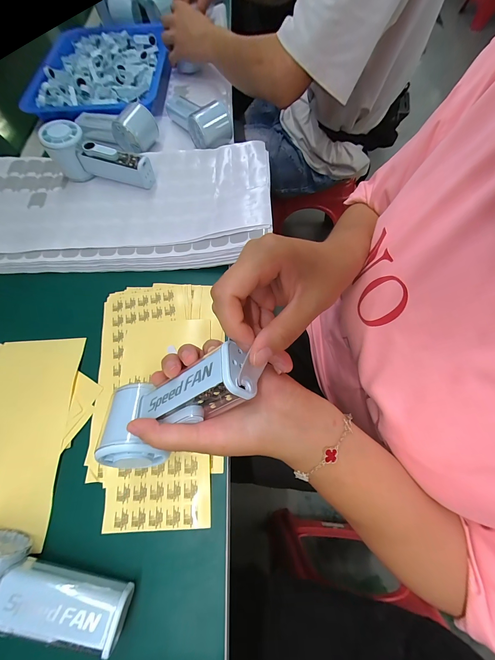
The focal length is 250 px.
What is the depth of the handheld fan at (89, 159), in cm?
37.8
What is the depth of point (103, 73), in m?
0.531
